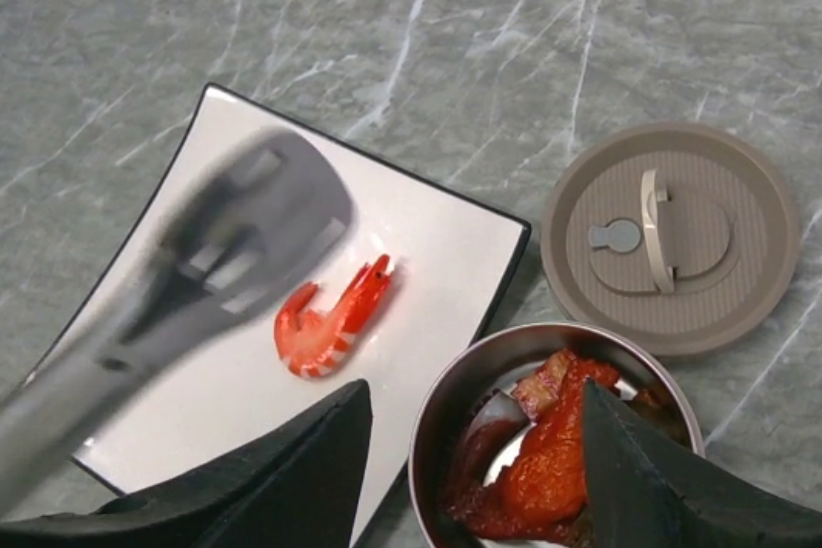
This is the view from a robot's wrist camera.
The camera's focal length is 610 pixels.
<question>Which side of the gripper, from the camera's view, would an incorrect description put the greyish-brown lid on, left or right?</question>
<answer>left</answer>
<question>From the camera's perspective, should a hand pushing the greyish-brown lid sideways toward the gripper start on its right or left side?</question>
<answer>right</answer>
